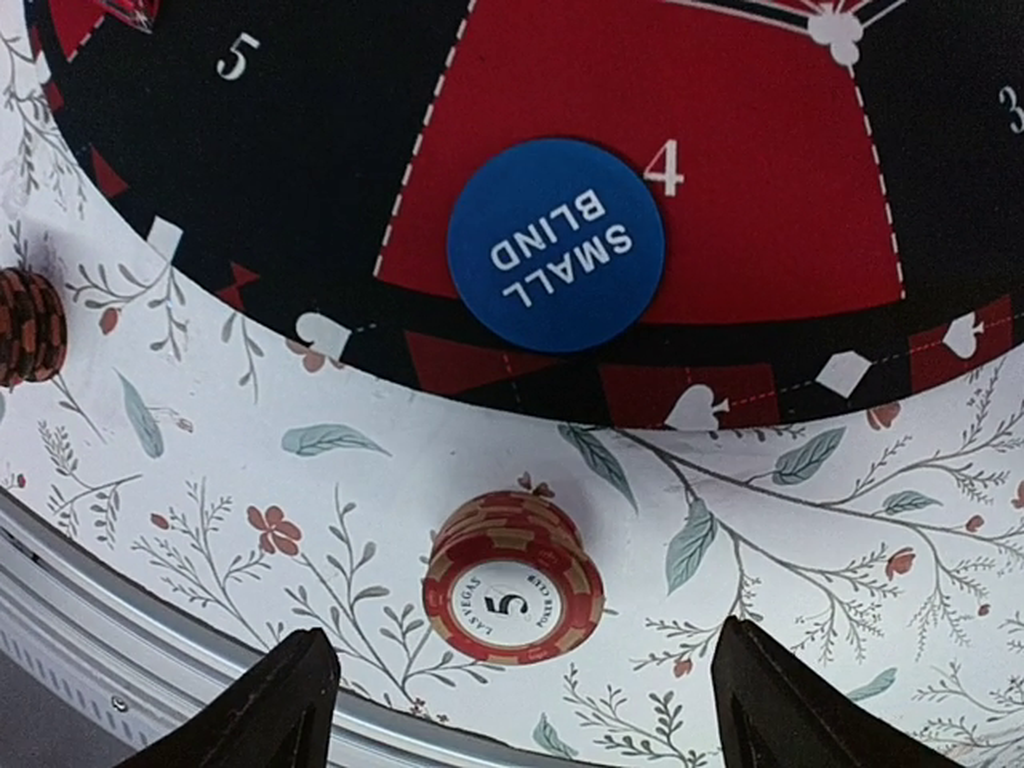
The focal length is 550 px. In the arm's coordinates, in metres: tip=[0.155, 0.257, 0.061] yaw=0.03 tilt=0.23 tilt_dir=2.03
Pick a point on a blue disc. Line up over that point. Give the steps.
Blue disc: at (556, 231)
Where the gripper would land: (531, 586)
Gap right in the picture: about 0.005 m
Gap up in the picture: about 0.078 m
Picture right, in the arm's axes = (cos(yaw), sin(yaw)) = (cos(0.03), sin(0.03)) = (1.000, 0.030)
Picture up, in the arm's axes = (-sin(yaw), cos(yaw)) = (-0.030, 1.000)
Move = gap right * picture right + gap up * picture up = 0.005 * (1.000, 0.030) + 0.078 * (-0.030, 1.000) = (0.003, 0.078) m
New position = tip + move = (0.155, 0.257) + (0.003, 0.078) = (0.158, 0.335) m
Distance to move = sqrt(0.003^2 + 0.078^2) = 0.078 m
Already lined up (within 0.02 m)? 0.078 >= 0.02, so no
